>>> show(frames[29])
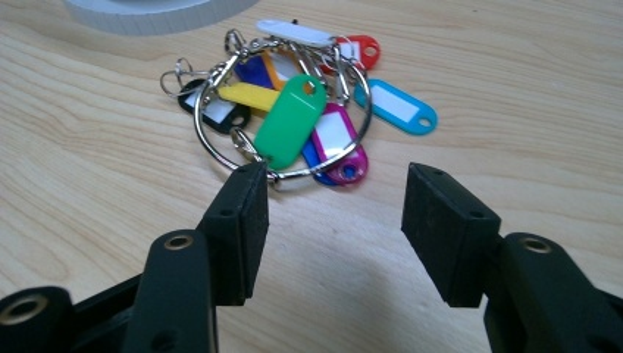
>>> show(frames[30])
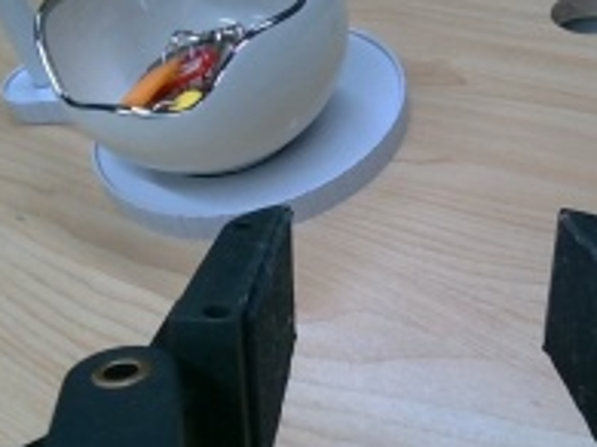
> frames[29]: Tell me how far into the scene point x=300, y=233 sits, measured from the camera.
5.4 inches
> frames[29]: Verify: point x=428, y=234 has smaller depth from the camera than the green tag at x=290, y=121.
yes
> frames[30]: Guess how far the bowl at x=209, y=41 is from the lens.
14.4 inches
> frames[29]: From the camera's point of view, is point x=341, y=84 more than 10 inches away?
no
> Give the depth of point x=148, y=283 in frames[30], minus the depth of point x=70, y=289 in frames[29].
7.0 inches
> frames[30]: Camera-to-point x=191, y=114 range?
10.5 inches
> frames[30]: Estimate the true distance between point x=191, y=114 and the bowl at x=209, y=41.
4.5 inches
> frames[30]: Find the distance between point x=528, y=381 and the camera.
9.0 inches
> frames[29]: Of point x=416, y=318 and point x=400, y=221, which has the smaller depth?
point x=416, y=318
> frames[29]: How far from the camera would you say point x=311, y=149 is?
6.1 inches
